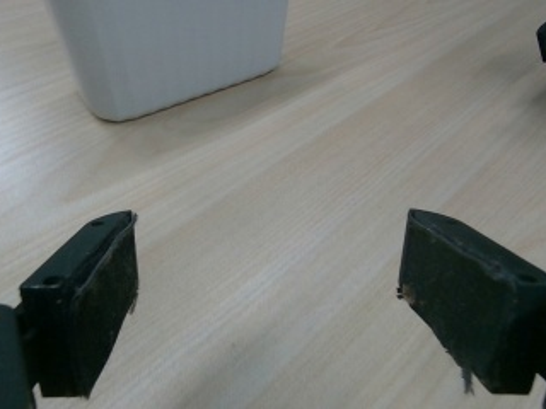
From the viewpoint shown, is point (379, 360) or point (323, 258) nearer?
point (379, 360)

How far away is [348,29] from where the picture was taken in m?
0.34

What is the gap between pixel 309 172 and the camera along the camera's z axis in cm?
21.5

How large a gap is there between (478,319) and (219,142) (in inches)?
7.03

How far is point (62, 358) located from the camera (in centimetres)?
6.3

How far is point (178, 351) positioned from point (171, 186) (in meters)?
0.09

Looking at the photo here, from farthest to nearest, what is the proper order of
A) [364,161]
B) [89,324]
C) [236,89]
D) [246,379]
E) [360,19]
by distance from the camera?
[360,19] → [236,89] → [364,161] → [246,379] → [89,324]

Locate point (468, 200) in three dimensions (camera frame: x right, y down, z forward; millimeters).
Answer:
(107, -2, 214)

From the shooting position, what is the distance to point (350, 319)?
15.9cm

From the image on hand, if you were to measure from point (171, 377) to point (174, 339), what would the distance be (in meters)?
0.01

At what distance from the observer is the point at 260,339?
0.15 meters

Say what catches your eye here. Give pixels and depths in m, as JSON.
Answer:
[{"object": "holder", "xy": [169, 51], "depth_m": 0.209}]

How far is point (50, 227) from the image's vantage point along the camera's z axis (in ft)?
0.56

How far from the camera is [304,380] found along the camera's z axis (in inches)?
5.53

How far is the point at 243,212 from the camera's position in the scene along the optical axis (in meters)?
0.19

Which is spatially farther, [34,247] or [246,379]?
[34,247]

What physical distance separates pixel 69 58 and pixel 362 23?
27.0 centimetres

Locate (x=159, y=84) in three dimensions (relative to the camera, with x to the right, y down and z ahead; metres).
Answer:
(-0.069, -0.073, 0.219)
